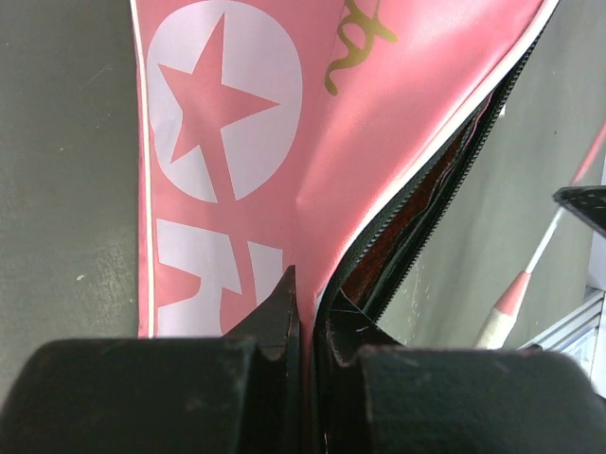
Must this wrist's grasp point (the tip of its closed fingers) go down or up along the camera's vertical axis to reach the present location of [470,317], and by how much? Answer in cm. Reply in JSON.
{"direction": "down", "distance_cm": 9.5}

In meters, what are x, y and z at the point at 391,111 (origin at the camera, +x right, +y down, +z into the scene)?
(0.021, -0.030, 0.094)

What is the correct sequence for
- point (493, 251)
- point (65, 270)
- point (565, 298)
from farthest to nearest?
point (565, 298) → point (493, 251) → point (65, 270)

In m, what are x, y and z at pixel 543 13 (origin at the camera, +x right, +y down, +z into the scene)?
(0.058, -0.053, 0.091)

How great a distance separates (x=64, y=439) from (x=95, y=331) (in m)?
0.251

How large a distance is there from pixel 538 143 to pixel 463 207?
0.151 m

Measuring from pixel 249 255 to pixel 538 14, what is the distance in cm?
14.2

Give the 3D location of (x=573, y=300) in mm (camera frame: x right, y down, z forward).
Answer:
(450, 123, 619)

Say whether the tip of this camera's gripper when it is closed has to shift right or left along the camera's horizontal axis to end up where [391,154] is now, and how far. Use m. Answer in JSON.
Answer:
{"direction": "right", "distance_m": 0.020}

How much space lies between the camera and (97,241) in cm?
23.1

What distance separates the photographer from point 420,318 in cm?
41.5

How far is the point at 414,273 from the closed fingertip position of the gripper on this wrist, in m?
0.268

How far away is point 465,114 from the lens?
3.63 inches

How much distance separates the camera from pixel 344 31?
0.099 metres

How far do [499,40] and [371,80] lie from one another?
0.033m

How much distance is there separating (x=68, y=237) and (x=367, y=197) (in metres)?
0.207

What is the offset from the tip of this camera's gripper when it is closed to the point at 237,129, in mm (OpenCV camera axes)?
(-35, -66, 28)

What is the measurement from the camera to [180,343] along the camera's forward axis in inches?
1.35

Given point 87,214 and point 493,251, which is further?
point 493,251

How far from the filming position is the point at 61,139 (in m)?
0.210

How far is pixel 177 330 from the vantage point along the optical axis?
242mm

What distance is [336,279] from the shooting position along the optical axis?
0.092m

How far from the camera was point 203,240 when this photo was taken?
0.686ft

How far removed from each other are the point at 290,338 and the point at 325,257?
2.2 cm

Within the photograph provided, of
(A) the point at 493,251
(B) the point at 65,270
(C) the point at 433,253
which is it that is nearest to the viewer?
(B) the point at 65,270

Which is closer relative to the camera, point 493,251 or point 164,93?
point 164,93

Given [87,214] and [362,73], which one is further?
[87,214]
